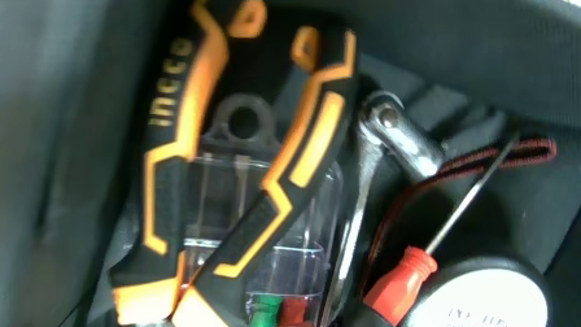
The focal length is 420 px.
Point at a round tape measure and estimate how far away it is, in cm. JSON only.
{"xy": [488, 309], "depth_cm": 13.5}
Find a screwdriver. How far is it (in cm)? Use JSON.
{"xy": [402, 277], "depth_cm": 13.1}
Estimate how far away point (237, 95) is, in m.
0.145
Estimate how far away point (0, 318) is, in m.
0.089
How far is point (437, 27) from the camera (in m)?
0.105
